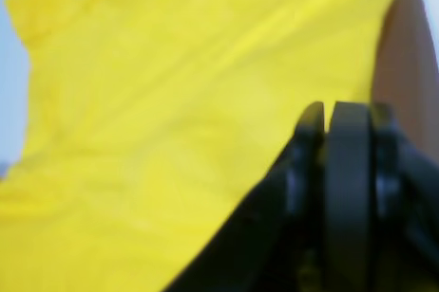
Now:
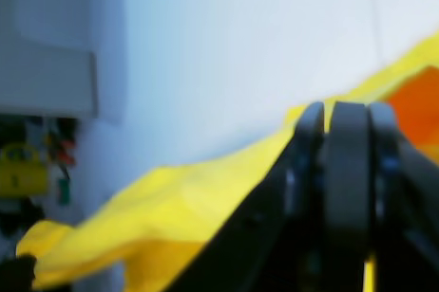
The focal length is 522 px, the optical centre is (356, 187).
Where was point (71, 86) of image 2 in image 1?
out of view
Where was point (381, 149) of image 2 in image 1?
on the gripper
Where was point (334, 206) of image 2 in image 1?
on the gripper
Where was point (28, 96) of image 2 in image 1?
out of view
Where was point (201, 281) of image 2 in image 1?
on the gripper
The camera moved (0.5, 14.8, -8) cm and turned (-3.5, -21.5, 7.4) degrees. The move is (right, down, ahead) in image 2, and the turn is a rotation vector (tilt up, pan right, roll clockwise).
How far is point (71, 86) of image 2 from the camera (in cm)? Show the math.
Match in image 1: out of view, so can't triangulate
Depth ≈ 78.4 cm
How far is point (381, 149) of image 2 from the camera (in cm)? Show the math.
Match in image 1: it moves with the camera, so can't triangulate
Depth ≈ 9.7 cm
